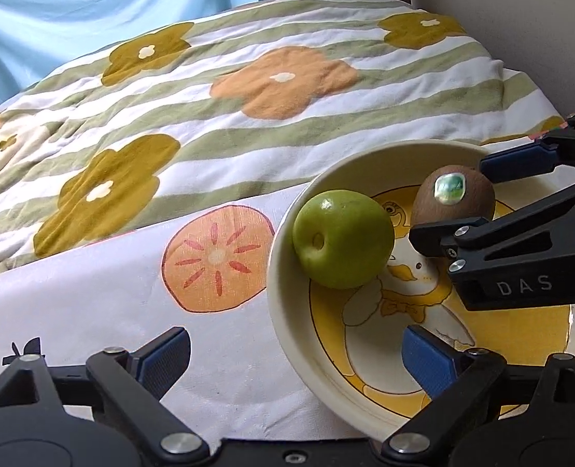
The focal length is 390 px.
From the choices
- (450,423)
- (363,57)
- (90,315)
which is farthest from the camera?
(363,57)

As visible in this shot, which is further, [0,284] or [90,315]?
[0,284]

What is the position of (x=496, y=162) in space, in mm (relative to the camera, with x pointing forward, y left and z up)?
(204, -124, 43)

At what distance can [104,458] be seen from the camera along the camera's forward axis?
5.2cm

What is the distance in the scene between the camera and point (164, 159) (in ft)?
2.054

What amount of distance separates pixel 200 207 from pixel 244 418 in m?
0.388

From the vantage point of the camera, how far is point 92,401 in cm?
8.7

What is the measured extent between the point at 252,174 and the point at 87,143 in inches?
16.73

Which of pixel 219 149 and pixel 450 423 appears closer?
pixel 450 423

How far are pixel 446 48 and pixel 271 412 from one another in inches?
31.21

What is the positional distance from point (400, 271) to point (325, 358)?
0.071 m

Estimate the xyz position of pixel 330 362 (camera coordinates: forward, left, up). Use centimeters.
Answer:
(18.8, -2.2, -6.5)

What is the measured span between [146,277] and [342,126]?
0.462m

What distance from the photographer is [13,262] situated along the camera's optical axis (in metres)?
0.556

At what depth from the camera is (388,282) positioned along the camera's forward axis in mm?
218

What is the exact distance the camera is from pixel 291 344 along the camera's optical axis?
0.173 metres

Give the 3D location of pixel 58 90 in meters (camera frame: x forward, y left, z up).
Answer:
(0.921, 0.663, 0.417)

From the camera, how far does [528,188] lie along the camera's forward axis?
0.222 meters

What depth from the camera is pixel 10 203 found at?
0.655 metres

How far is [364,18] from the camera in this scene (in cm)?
89.1

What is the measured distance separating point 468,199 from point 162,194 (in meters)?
0.448

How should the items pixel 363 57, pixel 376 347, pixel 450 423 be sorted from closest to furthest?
pixel 450 423 < pixel 376 347 < pixel 363 57

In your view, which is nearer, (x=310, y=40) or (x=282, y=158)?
(x=282, y=158)
